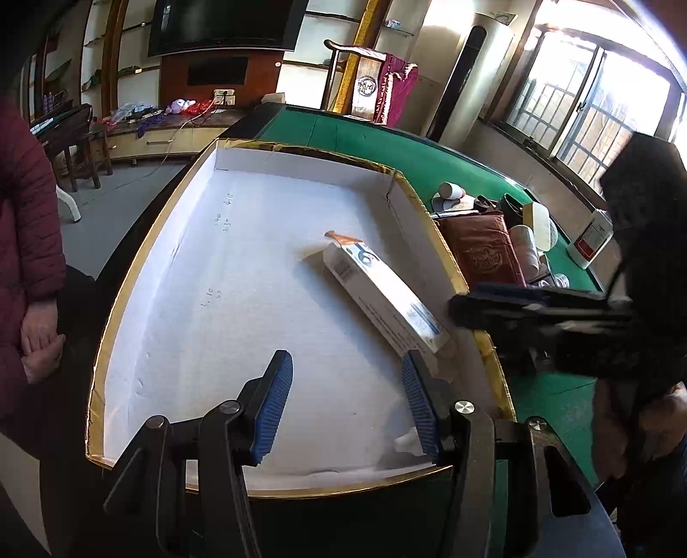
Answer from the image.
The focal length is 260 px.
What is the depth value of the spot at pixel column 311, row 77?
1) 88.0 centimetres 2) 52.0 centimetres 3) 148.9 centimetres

3) 148.9 centimetres

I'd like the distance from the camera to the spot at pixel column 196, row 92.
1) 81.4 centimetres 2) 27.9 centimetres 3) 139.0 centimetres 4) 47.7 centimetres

3) 139.0 centimetres

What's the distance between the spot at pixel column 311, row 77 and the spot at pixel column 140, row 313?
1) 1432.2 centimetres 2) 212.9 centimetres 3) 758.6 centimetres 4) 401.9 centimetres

2) 212.9 centimetres

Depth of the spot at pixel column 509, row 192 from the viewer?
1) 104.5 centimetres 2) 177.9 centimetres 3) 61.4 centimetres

3) 61.4 centimetres

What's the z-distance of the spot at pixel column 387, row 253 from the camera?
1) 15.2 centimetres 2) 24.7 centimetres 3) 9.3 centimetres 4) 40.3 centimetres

2) 24.7 centimetres

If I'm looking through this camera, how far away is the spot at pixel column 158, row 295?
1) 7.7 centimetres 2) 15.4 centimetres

2) 15.4 centimetres

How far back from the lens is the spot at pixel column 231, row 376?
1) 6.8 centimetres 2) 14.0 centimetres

2) 14.0 centimetres

